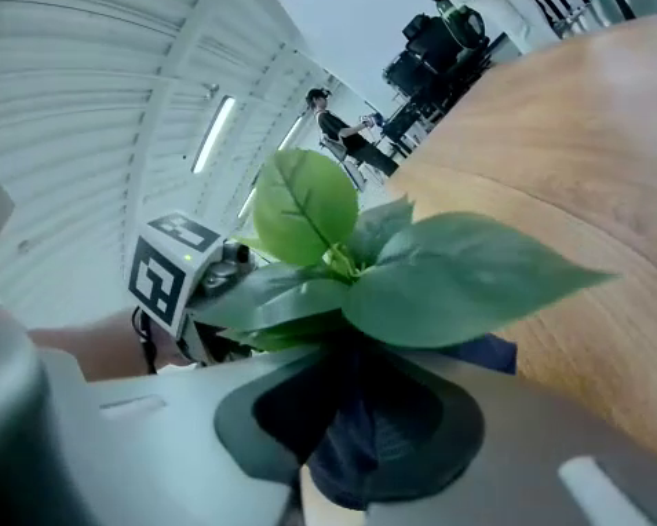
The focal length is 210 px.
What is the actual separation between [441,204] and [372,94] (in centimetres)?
311.6

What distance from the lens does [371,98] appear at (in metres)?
2.394

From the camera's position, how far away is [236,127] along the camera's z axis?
311.9 cm

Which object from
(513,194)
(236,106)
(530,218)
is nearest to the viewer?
(530,218)

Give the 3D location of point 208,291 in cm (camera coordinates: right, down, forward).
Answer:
(-9.1, 2.3, 15.2)

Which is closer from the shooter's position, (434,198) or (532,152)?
(532,152)

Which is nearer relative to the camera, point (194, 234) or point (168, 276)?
point (168, 276)

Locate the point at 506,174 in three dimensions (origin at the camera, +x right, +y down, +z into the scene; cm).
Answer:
(24.3, -11.9, 20.7)

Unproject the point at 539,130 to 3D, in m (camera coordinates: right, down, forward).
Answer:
(0.299, -0.186, 0.169)

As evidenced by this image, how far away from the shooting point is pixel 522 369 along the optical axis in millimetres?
106

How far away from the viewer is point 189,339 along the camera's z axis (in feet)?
0.475

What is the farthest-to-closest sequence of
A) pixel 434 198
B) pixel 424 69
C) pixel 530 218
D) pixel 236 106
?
pixel 236 106 > pixel 424 69 > pixel 434 198 > pixel 530 218

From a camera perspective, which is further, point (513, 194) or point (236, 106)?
point (236, 106)

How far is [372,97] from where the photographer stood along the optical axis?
238.7 cm

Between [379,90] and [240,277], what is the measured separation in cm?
340.2

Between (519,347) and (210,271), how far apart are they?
25.0cm

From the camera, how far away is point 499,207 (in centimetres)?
19.9

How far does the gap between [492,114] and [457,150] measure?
12.0cm

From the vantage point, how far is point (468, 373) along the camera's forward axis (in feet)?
0.271

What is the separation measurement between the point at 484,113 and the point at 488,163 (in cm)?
23.8

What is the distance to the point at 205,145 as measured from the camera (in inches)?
93.74

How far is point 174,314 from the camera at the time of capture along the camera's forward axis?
0.449 ft

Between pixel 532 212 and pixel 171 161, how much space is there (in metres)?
3.569
